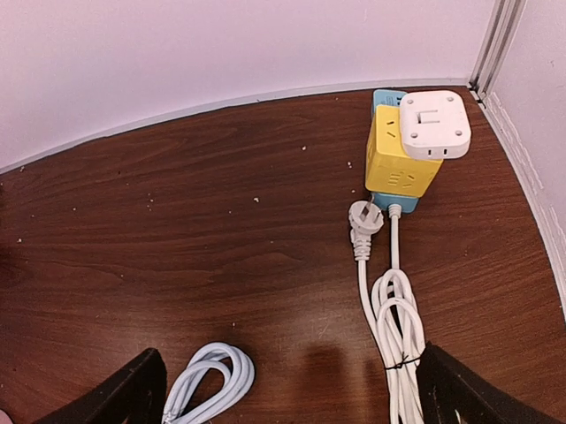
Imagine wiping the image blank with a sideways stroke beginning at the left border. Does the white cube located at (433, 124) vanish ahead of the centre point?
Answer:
no
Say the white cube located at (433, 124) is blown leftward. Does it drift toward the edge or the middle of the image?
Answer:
the middle
